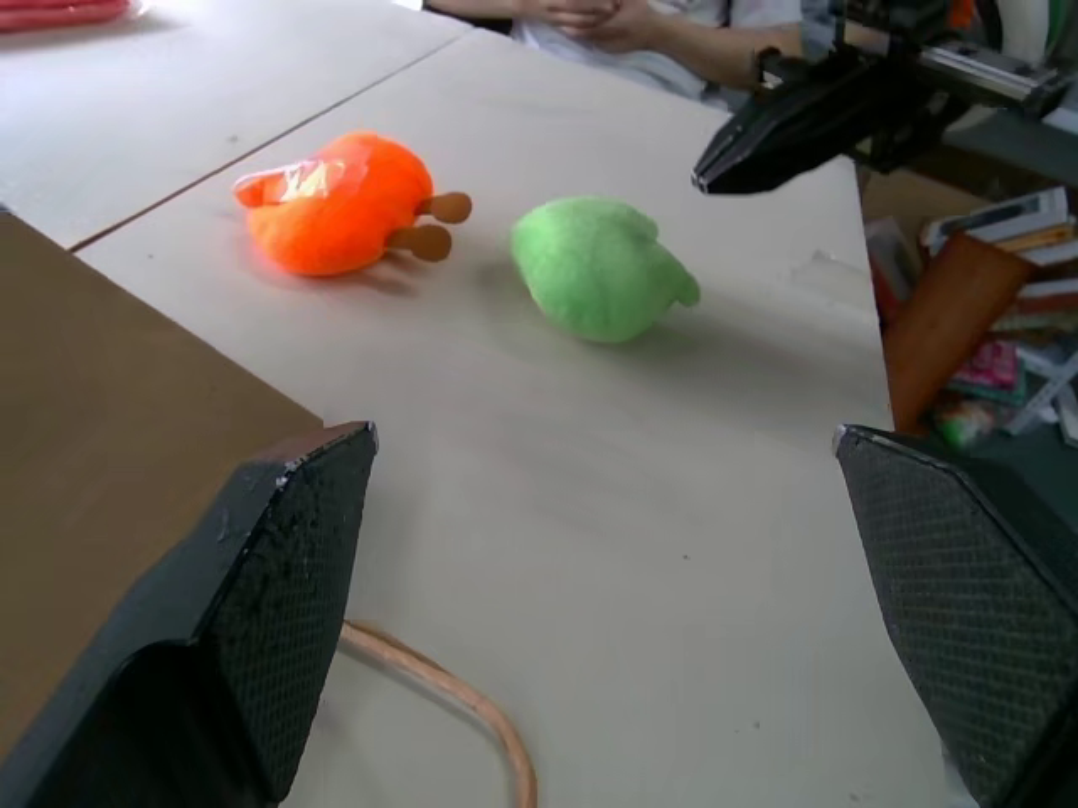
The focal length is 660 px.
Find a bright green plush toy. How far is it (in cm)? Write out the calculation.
Pixel: (600, 276)
Endpoints: (565, 198), (639, 334)
Apparent size = √((639 − 565)² + (334 − 198)²) = 155 px
Actual size ≈ 7.7 cm
Depth = focal length × actual size / apparent size = 660 × 7.7 / 155 = 32.8 cm
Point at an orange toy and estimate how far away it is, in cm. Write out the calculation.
Pixel: (327, 214)
Endpoints: (249, 217), (432, 191)
Apparent size = √((432 − 249)² + (217 − 191)²) = 185 px
Actual size ≈ 9.3 cm
Depth = focal length × actual size / apparent size = 660 × 9.3 / 185 = 33.2 cm
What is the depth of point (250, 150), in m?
0.405
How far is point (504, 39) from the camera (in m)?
0.710
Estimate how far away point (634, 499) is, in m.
0.270
